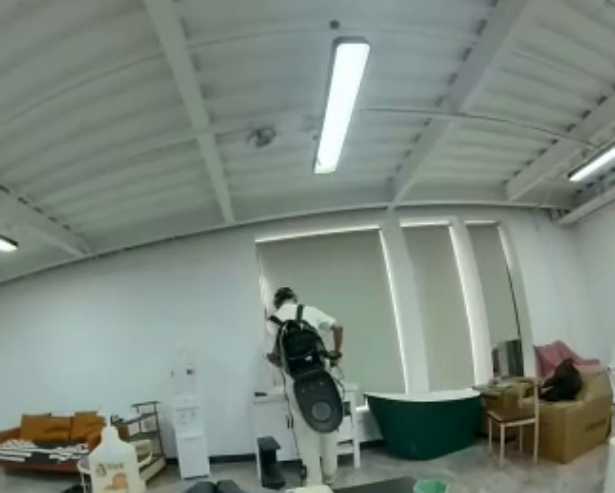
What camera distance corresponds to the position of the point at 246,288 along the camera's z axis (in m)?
3.603

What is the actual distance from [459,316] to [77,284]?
213.15 inches

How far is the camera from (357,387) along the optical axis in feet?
9.264

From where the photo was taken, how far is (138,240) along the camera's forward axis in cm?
340.5

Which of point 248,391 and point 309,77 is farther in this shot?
point 248,391

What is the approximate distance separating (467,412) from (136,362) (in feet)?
13.118

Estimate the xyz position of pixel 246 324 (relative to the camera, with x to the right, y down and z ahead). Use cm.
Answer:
(-72.4, 94.2, 342.7)

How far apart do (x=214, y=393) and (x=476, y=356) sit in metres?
3.616

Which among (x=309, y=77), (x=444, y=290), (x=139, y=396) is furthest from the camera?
(x=444, y=290)

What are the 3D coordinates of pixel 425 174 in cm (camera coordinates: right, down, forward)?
(152.2, -95.9, 396.4)

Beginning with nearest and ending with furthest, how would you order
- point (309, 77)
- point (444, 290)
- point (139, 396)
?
point (309, 77) → point (139, 396) → point (444, 290)

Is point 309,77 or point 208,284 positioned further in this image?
point 208,284

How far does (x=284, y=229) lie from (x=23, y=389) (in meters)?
4.502

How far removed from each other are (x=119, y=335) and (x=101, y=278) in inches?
34.71

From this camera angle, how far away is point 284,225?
4.027 metres

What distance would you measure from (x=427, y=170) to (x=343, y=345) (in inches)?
96.37

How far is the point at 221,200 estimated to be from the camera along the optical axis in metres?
3.176

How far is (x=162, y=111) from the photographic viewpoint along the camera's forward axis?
84.10 inches

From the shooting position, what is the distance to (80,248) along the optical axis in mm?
3163

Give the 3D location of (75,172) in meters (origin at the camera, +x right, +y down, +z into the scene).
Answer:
(-2.112, -0.873, 2.280)

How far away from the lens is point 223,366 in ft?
10.411

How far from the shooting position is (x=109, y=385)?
2792 millimetres

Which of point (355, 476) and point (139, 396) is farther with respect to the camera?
point (139, 396)
